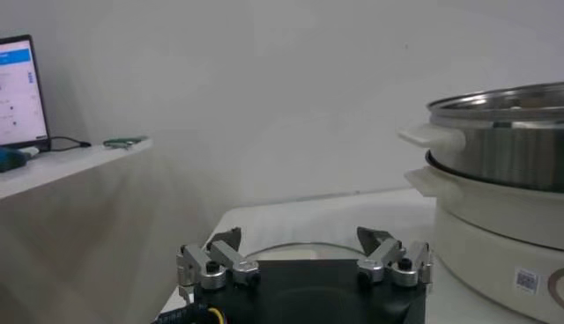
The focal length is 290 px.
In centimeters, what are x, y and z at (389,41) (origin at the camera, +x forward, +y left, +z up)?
(61.9, -23.1, 26.7)

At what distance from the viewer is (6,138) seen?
652mm

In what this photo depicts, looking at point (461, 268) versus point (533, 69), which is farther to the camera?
point (533, 69)

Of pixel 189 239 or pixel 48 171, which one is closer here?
pixel 48 171

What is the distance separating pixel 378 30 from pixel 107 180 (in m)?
0.77

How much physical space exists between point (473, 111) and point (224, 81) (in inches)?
20.72

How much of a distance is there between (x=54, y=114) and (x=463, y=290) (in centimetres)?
93.7

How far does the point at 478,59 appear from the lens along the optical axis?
0.61 metres

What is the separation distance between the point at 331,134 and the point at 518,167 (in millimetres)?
442

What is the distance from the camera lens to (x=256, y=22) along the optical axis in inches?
25.01

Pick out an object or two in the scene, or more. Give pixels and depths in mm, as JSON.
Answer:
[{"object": "small square code label", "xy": [526, 280], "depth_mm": 272}]

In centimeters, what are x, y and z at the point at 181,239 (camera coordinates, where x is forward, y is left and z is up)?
(79.8, 27.6, -20.1)

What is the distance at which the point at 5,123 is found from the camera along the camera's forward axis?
65.4 centimetres

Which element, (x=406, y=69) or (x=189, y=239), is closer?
(x=406, y=69)

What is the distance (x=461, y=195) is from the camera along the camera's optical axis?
0.32 meters

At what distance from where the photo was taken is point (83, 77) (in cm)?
70.7

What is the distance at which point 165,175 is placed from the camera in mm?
753

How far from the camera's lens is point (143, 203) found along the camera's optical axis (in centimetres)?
78.1
